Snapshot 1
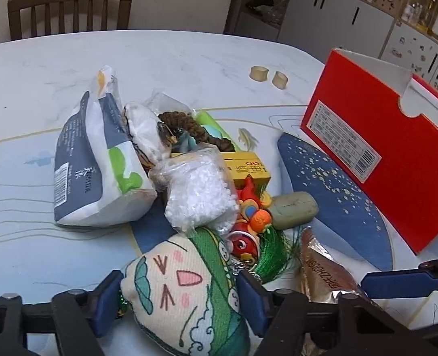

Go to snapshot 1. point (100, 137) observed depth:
0.18 meters.
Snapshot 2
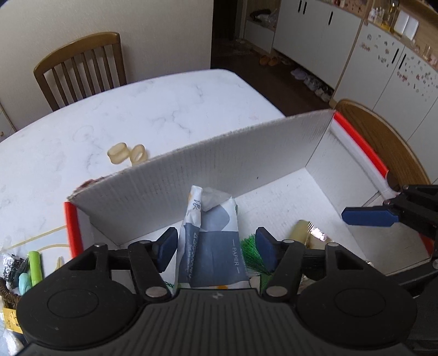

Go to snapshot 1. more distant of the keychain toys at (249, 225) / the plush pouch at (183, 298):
The keychain toys.
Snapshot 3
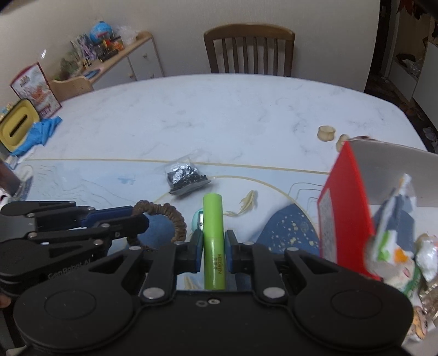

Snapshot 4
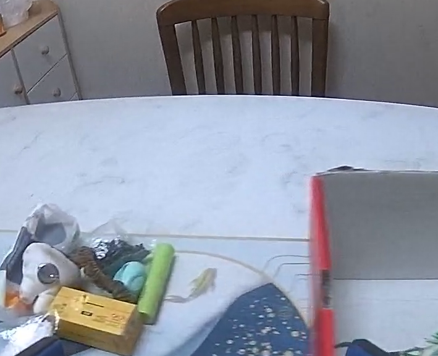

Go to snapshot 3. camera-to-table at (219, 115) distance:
0.37 meters.
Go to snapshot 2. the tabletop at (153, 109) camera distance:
0.34 meters.
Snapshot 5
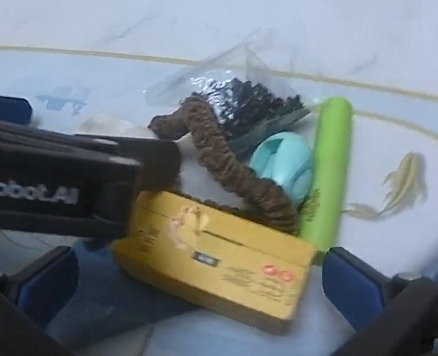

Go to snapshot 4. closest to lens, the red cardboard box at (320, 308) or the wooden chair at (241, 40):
The red cardboard box.
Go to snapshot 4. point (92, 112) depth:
0.69 meters.
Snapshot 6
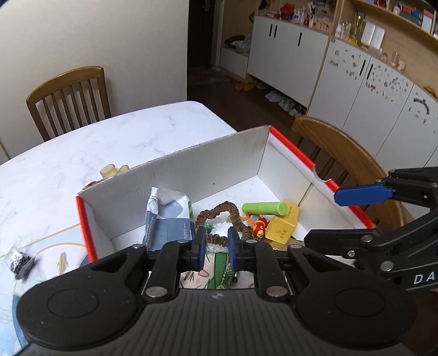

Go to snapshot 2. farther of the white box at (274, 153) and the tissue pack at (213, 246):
The white box.
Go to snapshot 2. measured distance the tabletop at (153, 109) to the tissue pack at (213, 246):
0.29 meters.
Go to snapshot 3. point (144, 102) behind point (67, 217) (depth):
0.29 meters.
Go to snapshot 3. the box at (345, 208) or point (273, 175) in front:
The box at (345, 208).
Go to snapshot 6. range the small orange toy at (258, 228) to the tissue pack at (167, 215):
0.12 meters.
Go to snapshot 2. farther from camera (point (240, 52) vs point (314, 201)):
Point (240, 52).
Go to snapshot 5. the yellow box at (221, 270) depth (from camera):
0.15 meters.
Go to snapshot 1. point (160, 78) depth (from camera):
0.37 meters.
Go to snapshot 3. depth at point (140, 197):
0.28 meters.
